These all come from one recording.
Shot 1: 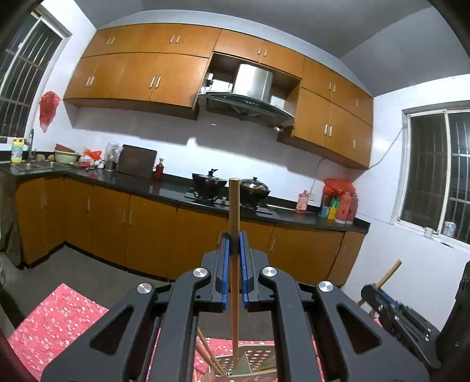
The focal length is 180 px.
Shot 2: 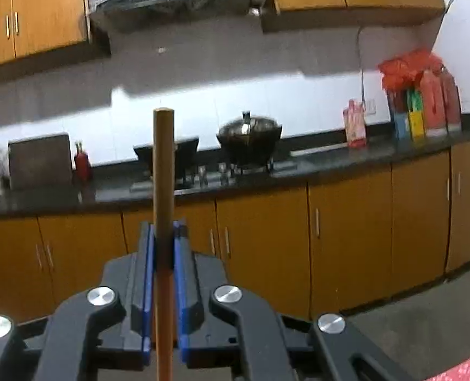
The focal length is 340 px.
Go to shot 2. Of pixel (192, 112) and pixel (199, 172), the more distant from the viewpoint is pixel (192, 112).
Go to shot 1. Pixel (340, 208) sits 1.74 m from the camera.
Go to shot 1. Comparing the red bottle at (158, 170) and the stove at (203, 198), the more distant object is the red bottle.
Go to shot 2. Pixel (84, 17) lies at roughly 1.29 m from the camera.
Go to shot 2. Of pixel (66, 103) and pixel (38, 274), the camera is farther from pixel (66, 103).
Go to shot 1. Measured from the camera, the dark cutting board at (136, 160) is 1.63 m away.
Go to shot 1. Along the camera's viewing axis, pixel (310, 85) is 1.49 m out.
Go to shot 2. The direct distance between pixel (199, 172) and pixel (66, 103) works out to 0.93 m.
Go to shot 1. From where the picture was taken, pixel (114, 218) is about 1.18 m away.
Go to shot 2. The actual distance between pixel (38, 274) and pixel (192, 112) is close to 1.16 m.
